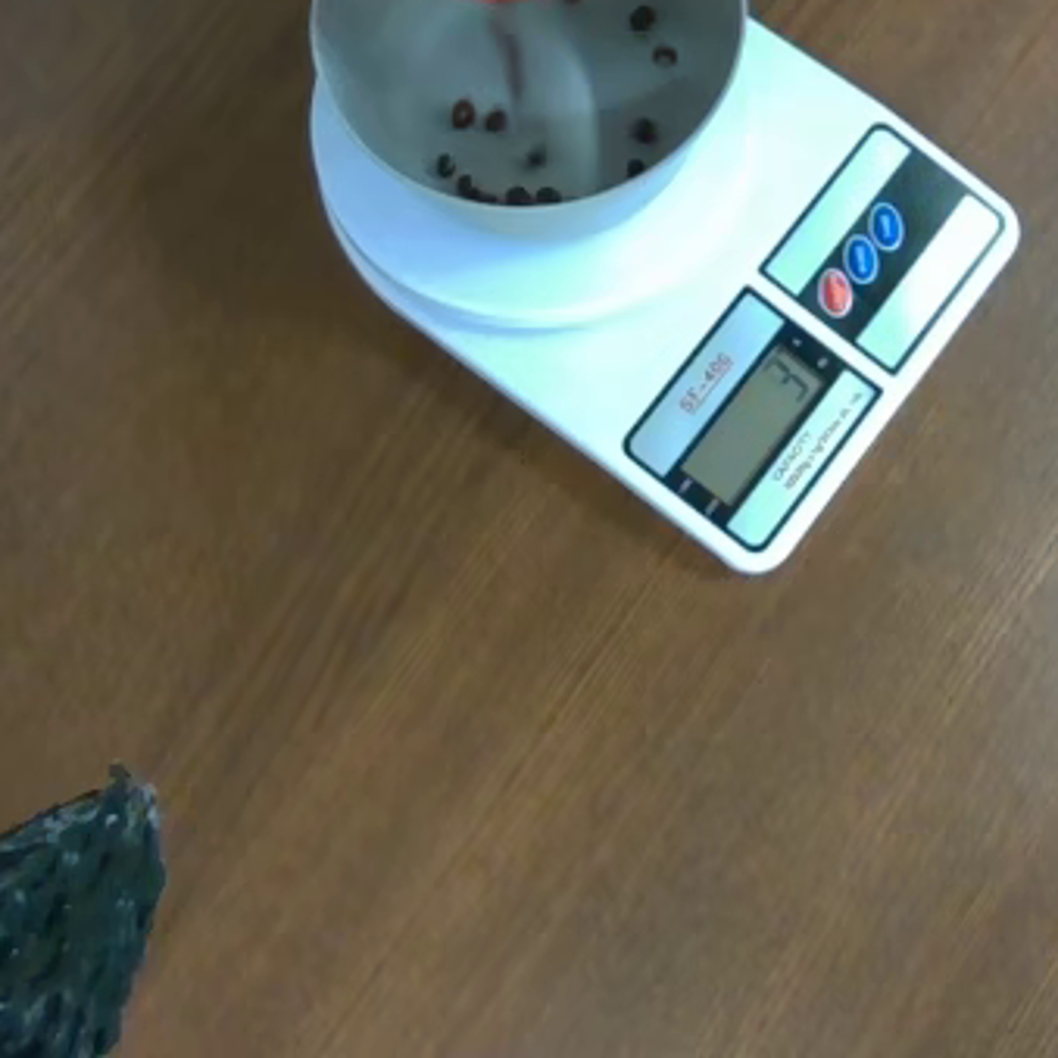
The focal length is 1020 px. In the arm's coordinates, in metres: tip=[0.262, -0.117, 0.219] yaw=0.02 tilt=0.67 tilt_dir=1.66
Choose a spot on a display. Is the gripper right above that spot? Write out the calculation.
Display: at (766, 407)
Spot straight below the gripper: (681, 759)
Gap right in the image ≈ 0.027 m
Gap up in the image ≈ 0.109 m
Image right, in the arm's axes = (cos(yaw), sin(yaw)) = (cos(0.02), sin(0.02)) = (1.000, 0.020)
Image up, in the arm's axes = (-sin(yaw), cos(yaw)) = (-0.020, 1.000)
Move = gap right × image right + gap up × image up = 0.027 × (1.000, 0.020) + 0.109 × (-0.020, 1.000) = (0.025, 0.110) m
Goal = tip + move = (0.262, -0.117) + (0.025, 0.110) = (0.287, -0.007) m
Length of the move = √(0.025² + 0.110²) = 0.113 m
Lined up (within 0.02 m)? 0.113 ≥ 0.02, so no
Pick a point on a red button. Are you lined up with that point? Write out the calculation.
Red button: at (837, 291)
Spot straight below the gripper: (681, 759)
Gap right in the image ≈ 0.051 m
Gap up in the image ≈ 0.148 m
Image right, in the arm's axes = (cos(yaw), sin(yaw)) = (cos(0.02), sin(0.02)) = (1.000, 0.020)
Image up, in the arm's axes = (-sin(yaw), cos(yaw)) = (-0.020, 1.000)
Move = gap right × image right + gap up × image up = 0.051 × (1.000, 0.020) + 0.148 × (-0.020, 1.000) = (0.048, 0.149) m
Goal = tip + move = (0.262, -0.117) + (0.048, 0.149) = (0.310, 0.032) m
Length of the move = √(0.048² + 0.149²) = 0.157 m
Lined up (within 0.02 m)? 0.157 ≥ 0.02, so no
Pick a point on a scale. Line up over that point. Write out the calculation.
Scale: at (713, 338)
Spot straight below the gripper: (681, 759)
Gap right in the image ≈ 0.011 m
Gap up in the image ≈ 0.131 m
Image right, in the arm's axes = (cos(yaw), sin(yaw)) = (cos(0.02), sin(0.02)) = (1.000, 0.020)
Image up, in the arm's axes = (-sin(yaw), cos(yaw)) = (-0.020, 1.000)
Move = gap right × image right + gap up × image up = 0.011 × (1.000, 0.020) + 0.131 × (-0.020, 1.000) = (0.008, 0.131) m
Goal = tip + move = (0.262, -0.117) + (0.008, 0.131) = (0.270, 0.014) m
Length of the move = √(0.008² + 0.131²) = 0.131 m
Lined up to begin with (within 0.02 m)? 0.131 ≥ 0.02, so no
